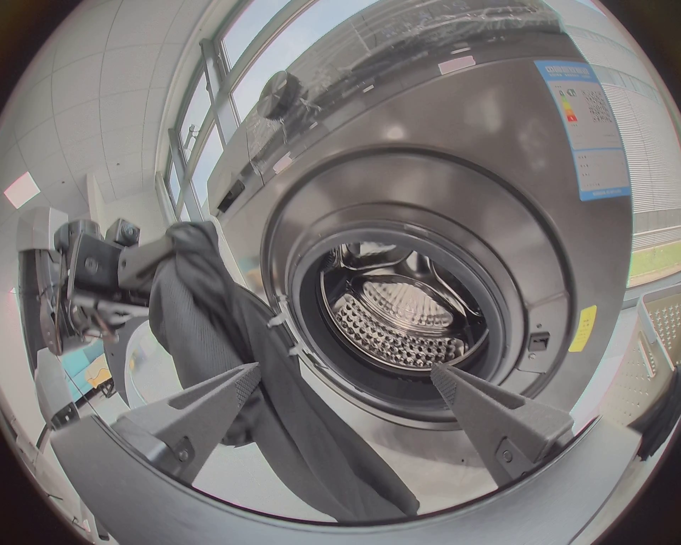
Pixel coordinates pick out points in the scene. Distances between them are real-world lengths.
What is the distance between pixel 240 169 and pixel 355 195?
0.607 feet

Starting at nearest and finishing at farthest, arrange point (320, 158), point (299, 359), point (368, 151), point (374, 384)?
point (368, 151) → point (320, 158) → point (374, 384) → point (299, 359)

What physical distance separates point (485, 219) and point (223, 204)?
39.0 centimetres

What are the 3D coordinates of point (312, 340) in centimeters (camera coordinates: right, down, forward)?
(-5.3, 13.1, 33.7)

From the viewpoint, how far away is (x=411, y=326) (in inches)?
18.68

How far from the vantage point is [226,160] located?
0.256 meters

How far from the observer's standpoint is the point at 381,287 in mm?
552

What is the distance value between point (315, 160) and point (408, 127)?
9.7 cm

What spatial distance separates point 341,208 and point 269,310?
24.3cm

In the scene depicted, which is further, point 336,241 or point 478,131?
point 336,241

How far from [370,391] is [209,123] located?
7.497 feet

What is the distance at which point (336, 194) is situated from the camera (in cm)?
18.4

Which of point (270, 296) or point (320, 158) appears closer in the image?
point (320, 158)

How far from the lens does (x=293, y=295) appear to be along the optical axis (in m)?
0.305

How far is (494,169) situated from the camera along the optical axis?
0.099 meters

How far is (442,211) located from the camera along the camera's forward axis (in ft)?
0.456

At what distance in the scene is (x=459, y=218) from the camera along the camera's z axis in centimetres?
13.4

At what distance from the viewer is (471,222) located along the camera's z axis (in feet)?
0.423

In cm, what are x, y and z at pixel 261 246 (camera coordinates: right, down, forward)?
(-13.1, -4.3, 29.3)

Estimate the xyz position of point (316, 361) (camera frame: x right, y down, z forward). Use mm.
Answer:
(-53, 199, 380)

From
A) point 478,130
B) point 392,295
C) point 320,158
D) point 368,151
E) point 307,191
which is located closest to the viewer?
point 478,130

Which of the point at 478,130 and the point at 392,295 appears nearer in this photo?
the point at 478,130

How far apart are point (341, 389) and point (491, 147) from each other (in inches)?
18.44
